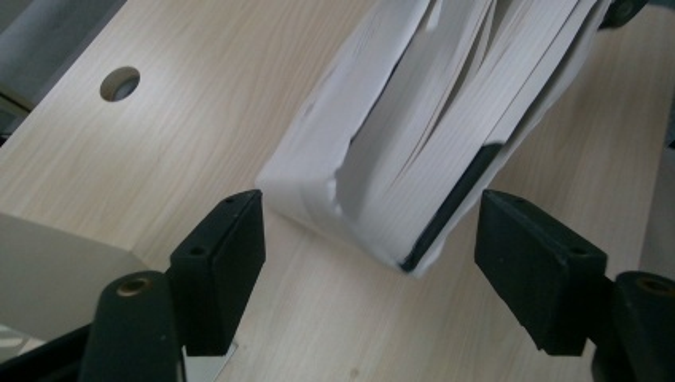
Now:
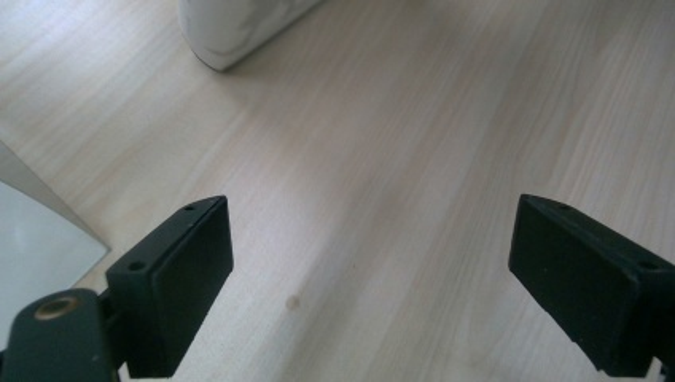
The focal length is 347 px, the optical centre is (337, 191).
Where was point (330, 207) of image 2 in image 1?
[370, 304]
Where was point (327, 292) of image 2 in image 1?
[375, 364]
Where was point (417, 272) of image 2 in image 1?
[434, 346]
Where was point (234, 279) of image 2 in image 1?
[315, 360]
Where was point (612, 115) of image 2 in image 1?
[570, 207]
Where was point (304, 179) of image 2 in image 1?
[351, 285]
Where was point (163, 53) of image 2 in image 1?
hidden
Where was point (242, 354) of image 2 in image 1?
out of view
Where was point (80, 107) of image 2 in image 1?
hidden
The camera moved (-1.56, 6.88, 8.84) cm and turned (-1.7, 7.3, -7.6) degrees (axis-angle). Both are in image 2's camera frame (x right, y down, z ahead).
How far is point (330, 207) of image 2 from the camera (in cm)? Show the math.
In image 1: (370, 304)
Lens distortion: small
Without the rotation = (370, 304) rotated by (1.7, -7.3, 7.6) degrees = (311, 293)
Disparity in y = 293 - 207 = 86 px
Pixels from centre = 293 - 191 = 102 px
Depth = (focal length * move down - pixels from centre * move ahead) / disparity = (347 * 6.88 - 102 * 8.84) / 86 = (2387.36 - 901.68) / 86 = 1485.68 / 86 = 17.3 cm
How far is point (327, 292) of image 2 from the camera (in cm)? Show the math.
In image 1: (375, 364)
Lens distortion: small
Without the rotation = (375, 364) rotated by (1.7, -7.3, 7.6) degrees = (308, 352)
Disparity in y = 352 - 292 = 60 px
Pixels from centre = 352 - 191 = 161 px
Depth = (focal length * move down - pixels from centre * move ahead) / disparity = (347 * 6.88 - 161 * 8.84) / 60 = (2387.36 - 1423.24) / 60 = 964.12 / 60 = 16.1 cm
